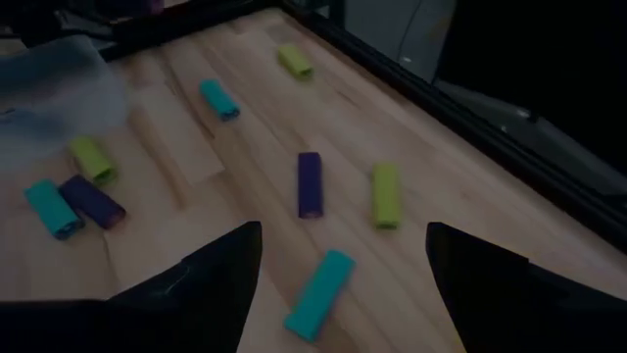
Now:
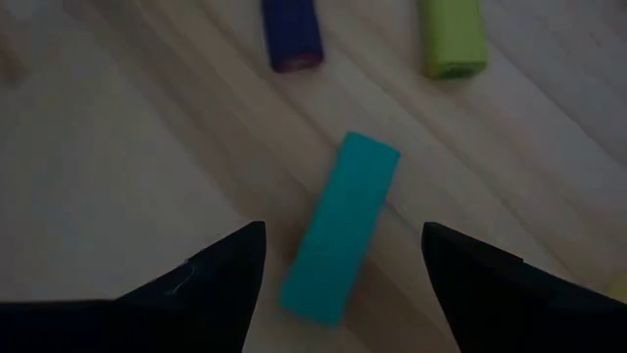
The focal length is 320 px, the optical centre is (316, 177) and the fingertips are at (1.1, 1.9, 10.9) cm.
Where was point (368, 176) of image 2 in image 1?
[337, 269]
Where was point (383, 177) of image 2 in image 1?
[344, 271]
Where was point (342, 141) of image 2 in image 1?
[327, 254]
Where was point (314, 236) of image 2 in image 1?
[307, 294]
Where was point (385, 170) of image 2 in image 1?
[345, 267]
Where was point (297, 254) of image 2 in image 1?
[297, 303]
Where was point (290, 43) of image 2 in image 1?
[308, 203]
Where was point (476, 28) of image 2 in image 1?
[395, 206]
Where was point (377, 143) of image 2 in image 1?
[343, 255]
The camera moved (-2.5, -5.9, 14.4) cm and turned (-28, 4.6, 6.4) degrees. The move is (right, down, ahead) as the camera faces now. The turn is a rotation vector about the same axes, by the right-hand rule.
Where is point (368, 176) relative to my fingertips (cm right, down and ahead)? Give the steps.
Same point in image 1: (337, 269)
Lens distortion: small
Without the rotation = (337, 269) rotated by (28, -4.6, -6.4) degrees = (312, 108)
Parallax in y = 108 − 176 = -68 px
Pixels from centre = 108 − 177 = -69 px
Depth = (focal length × move down − pixels from centre × move ahead) ÷ parallax = (320 × (-5.9) − (-69) × 14.4) ÷ (-68) = (-1888 − (-993.6)) ÷ (-68) = -894.4 ÷ (-68) = 13.2 cm
Right of the camera = (x − centre x) × depth ÷ focal length = (368 − 316) × 13.2 ÷ 320 = 2.1 cm
Down from the camera = (y − centre y) × depth ÷ focal length = (176 − 177) × 13.2 ÷ 320 = 0.0 cm
Offset = (right, down, depth) − fingertips = (2.1, 0.0, 13.2) − (1.1, 1.9, 10.9) = (1.0, -1.9, 2.3) cm
Between the fingers? no
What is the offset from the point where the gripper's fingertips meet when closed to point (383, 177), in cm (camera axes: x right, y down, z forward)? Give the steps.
Same point in image 1: (344, 271)
Lens distortion: small
Without the rotation = (344, 271) rotated by (28, -4.6, -6.4) degrees = (319, 109)
Parallax in y = 109 − 177 = -68 px
Pixels from centre = 109 − 177 = -68 px
Depth = (focal length × move down − pixels from centre × move ahead) ÷ parallax = (320 × (-5.9) − (-68) × 14.4) ÷ (-68) = (-1888 − (-979.2)) ÷ (-68) = -908.8 ÷ (-68) = 13.4 cm
Right of the camera = (x − centre x) × depth ÷ focal length = (383 − 316) × 13.4 ÷ 320 = 2.8 cm
Down from the camera = (y − centre y) × depth ÷ focal length = (177 − 177) × 13.4 ÷ 320 = 0.0 cm
Offset = (right, down, depth) − fingertips = (2.8, 0.0, 13.4) − (1.1, 1.9, 10.9) = (1.7, -1.9, 2.5) cm
Between the fingers? no
